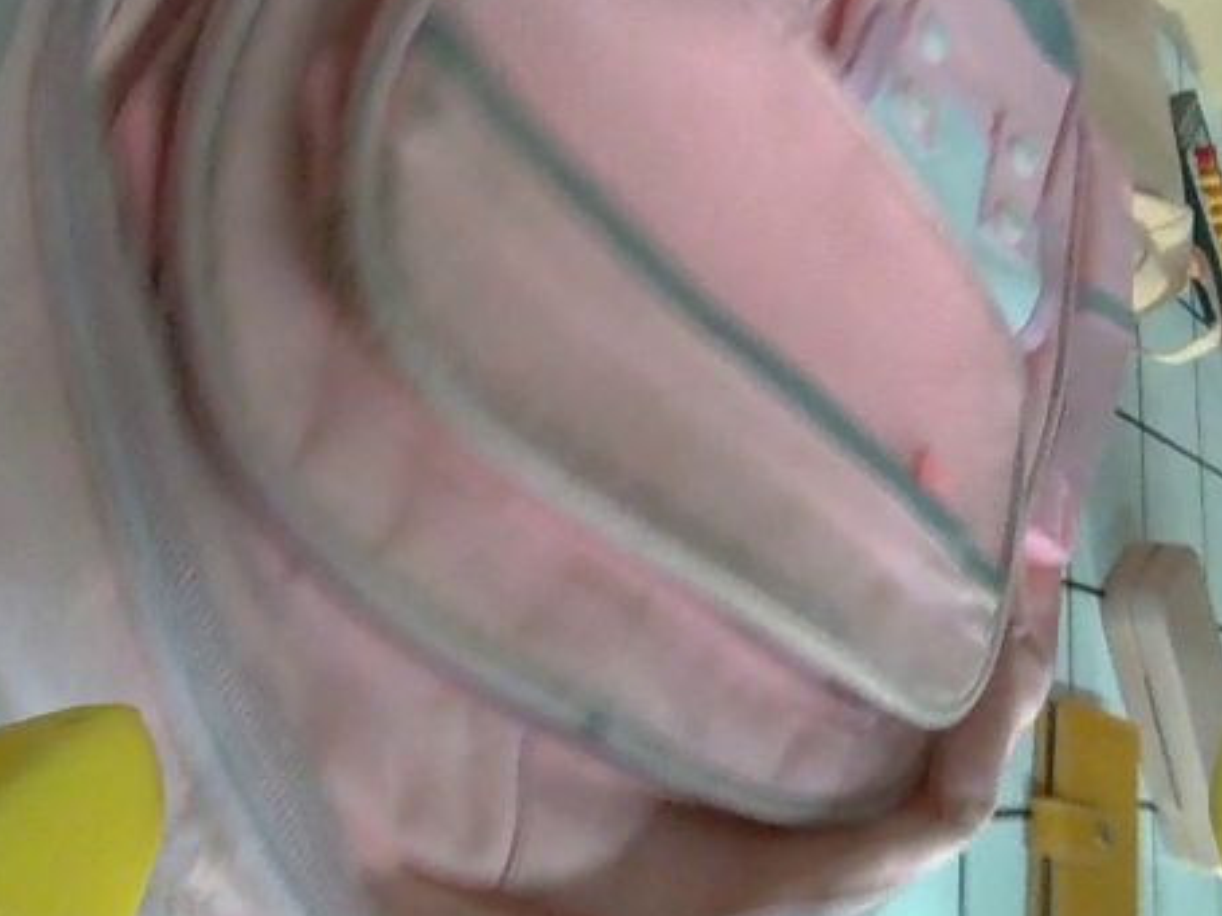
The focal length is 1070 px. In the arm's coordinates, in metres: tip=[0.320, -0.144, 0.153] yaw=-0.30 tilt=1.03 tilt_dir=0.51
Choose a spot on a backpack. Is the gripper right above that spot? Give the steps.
Backpack: at (621, 318)
Where the gripper would land: (213, 699)
Error right in the picture ≈ 0.071 m
Error up in the picture ≈ 0.069 m
Picture right, in the arm's axes = (cos(yaw), sin(yaw)) = (cos(-0.30), sin(-0.30)) = (0.955, -0.296)
Picture up, in the arm's axes = (-sin(yaw), cos(yaw)) = (0.296, 0.955)
Move = error right · picture right + error up · picture up = 0.071 · (0.955, -0.296) + 0.069 · (0.296, 0.955) = (0.088, 0.045) m
Target = tip + move = (0.320, -0.144) + (0.088, 0.045) = (0.408, -0.099) m
Length of the move = √(0.088² + 0.045²) = 0.099 m
Lined up (within 0.02 m)? 0.099 ≥ 0.02, so no
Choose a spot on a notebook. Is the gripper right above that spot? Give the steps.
Notebook: at (1081, 836)
Where the gripper would land: (213, 699)
Error right in the picture ≈ 0.393 m
Error up in the picture ≈ -0.083 m
Picture right, in the arm's axes = (cos(yaw), sin(yaw)) = (cos(-0.30), sin(-0.30)) = (0.955, -0.296)
Picture up, in the arm's axes = (-sin(yaw), cos(yaw)) = (0.296, 0.955)
Move = error right · picture right + error up · picture up = 0.393 · (0.955, -0.296) + (-0.083) · (0.296, 0.955) = (0.351, -0.196) m
Target = tip + move = (0.320, -0.144) + (0.351, -0.196) = (0.671, -0.340) m
Length of the move = √(0.351² + (-0.196)²) = 0.402 m
Lined up (within 0.02 m)? 0.402 ≥ 0.02, so no
